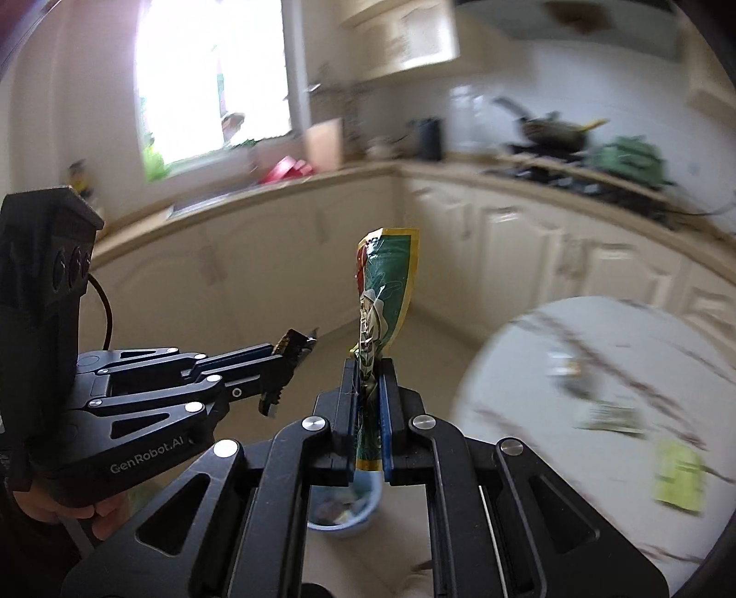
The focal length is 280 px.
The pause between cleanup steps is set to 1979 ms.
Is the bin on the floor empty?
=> No, the bin has some trash in it.
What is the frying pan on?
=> The frying pan is on the stove.
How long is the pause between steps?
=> The pause between steps is 1979 ms.
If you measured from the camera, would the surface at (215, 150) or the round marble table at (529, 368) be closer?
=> The round marble table at (529, 368).
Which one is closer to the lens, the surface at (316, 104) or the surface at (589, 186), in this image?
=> The surface at (589, 186).
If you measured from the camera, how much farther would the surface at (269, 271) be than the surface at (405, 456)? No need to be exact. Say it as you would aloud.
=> Ninety-three centimetres.
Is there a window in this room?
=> Yes, there is.
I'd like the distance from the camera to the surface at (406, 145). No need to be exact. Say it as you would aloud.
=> One hundred fifty-nine centimetres.
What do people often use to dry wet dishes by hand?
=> A dish towel.
